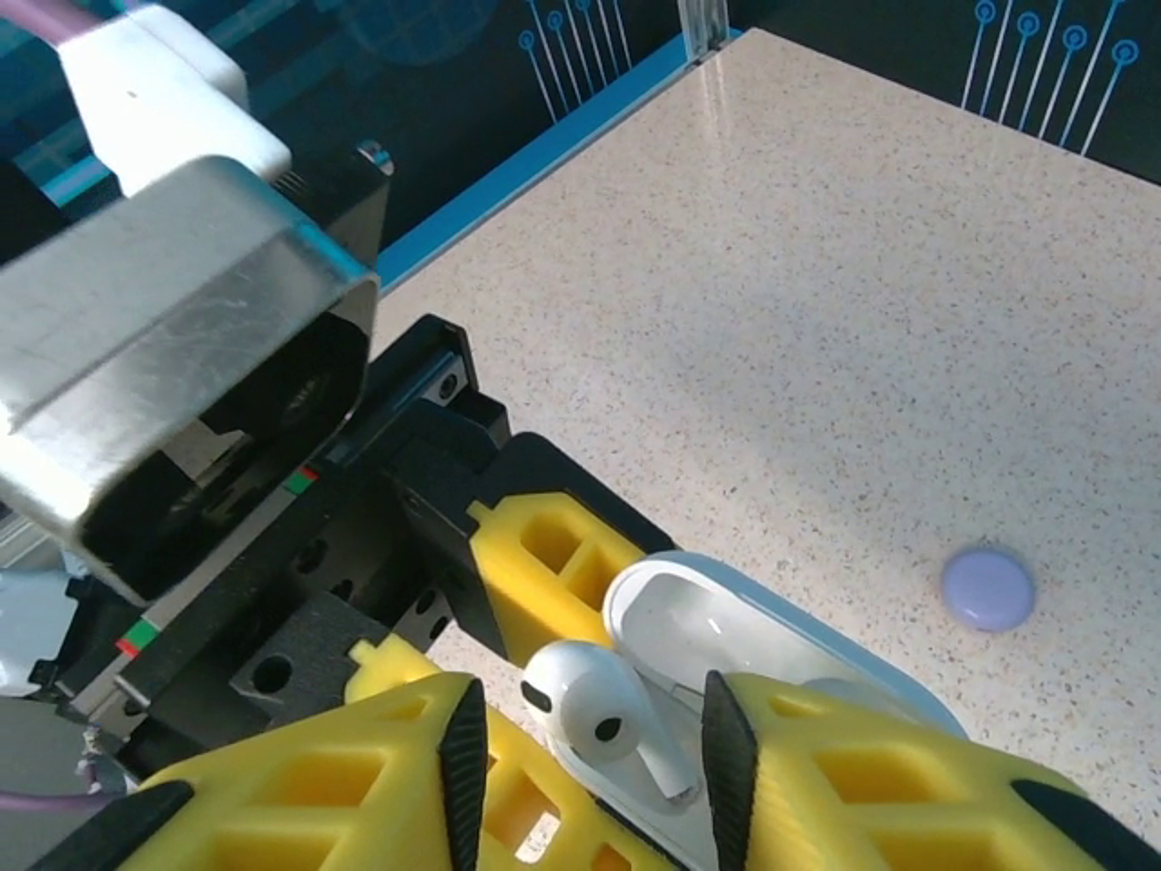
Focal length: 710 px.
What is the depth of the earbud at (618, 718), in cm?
10.0
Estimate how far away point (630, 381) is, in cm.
57.3
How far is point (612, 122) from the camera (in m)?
0.76
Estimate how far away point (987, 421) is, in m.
0.48
